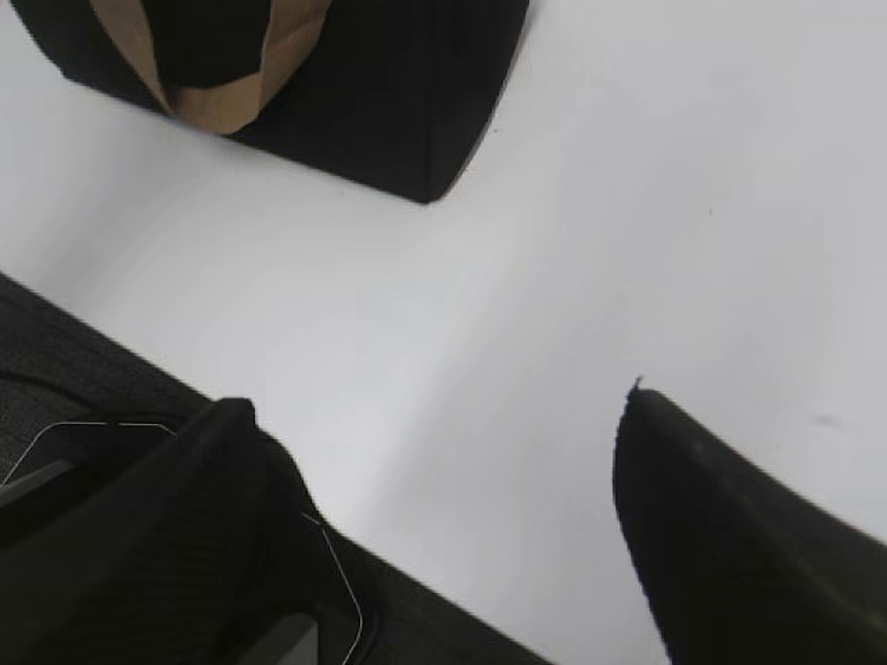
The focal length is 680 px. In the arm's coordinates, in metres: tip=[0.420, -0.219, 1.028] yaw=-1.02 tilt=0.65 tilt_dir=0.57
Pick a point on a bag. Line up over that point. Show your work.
Bag: at (376, 83)
Going straight down, the gripper lands at: (439, 457)
Error right in the picture ≈ -0.027 m
Error up in the picture ≈ 0.167 m
Picture right, in the arm's axes = (cos(yaw), sin(yaw)) = (cos(-1.02), sin(-1.02)) = (0.523, -0.852)
Picture up, in the arm's axes = (-sin(yaw), cos(yaw)) = (0.852, 0.523)
Move = error right · picture right + error up · picture up = -0.027 · (0.523, -0.852) + 0.167 · (0.852, 0.523) = (0.128, 0.110) m
New position = tip + move = (0.420, -0.219) + (0.128, 0.110) = (0.548, -0.109) m
Length of the move = √(0.128² + 0.110²) = 0.169 m
Lined up to begin with (within 0.02 m)? 0.169 ≥ 0.02, so no
